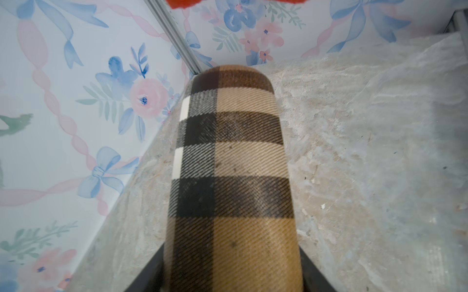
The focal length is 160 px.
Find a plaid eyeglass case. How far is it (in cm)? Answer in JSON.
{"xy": [233, 176], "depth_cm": 6.9}
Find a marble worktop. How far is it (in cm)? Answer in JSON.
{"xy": [367, 151], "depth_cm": 28.0}
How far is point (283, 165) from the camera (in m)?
0.079
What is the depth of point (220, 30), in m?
0.557
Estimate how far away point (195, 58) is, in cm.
68.9
